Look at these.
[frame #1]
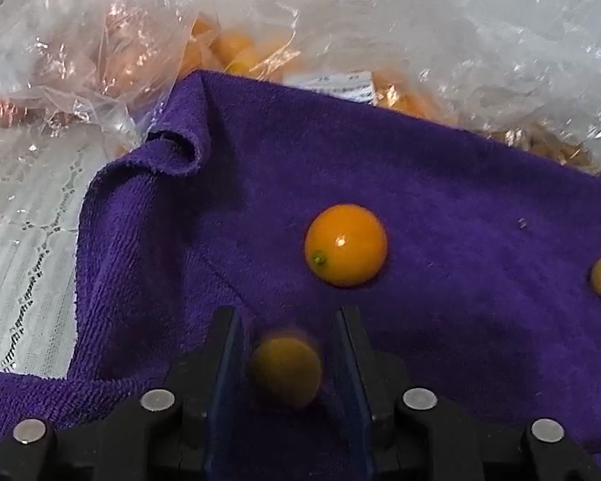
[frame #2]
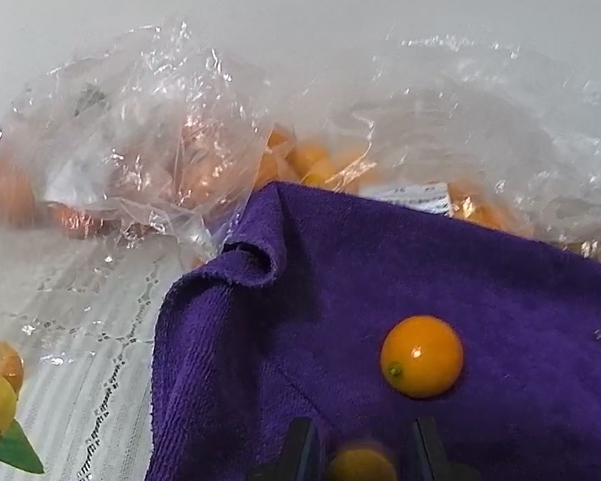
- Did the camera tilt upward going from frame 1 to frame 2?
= yes
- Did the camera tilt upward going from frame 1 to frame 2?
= yes
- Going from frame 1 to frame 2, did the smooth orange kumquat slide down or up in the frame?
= down
